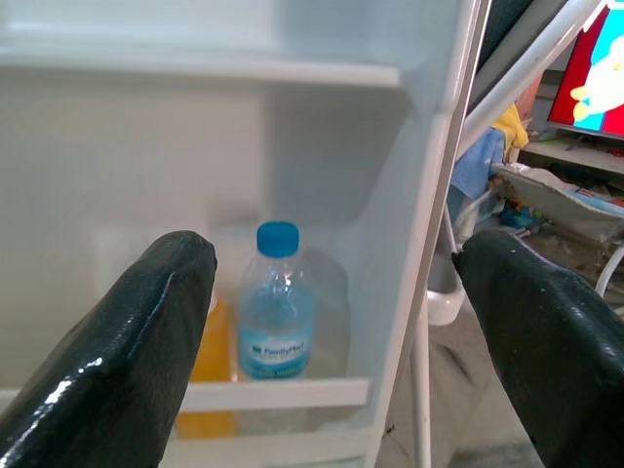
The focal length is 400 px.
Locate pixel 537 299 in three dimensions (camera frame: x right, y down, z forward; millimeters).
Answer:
(41, 13, 71)

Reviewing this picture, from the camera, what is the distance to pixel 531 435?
7.3 centimetres

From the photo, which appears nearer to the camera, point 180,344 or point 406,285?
point 180,344

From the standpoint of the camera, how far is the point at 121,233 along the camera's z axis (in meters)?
0.297

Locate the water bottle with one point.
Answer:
[277, 305]

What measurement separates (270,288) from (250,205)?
2.43 inches

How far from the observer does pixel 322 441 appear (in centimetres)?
30.1

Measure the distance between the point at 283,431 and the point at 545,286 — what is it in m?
0.273

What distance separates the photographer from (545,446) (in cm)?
6.9

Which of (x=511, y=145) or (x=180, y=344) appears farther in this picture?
(x=511, y=145)

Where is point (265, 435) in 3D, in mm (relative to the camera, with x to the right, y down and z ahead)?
(-35, 154, 296)

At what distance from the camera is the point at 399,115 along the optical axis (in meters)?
0.224

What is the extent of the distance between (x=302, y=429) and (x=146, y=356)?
270 millimetres

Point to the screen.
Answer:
(597, 72)

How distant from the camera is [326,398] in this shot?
0.287 metres

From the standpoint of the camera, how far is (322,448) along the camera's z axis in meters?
0.303

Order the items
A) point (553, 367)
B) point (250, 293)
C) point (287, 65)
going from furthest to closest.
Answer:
point (250, 293) → point (287, 65) → point (553, 367)

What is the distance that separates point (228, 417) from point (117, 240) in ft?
0.514

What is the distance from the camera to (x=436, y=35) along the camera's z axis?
0.596 feet
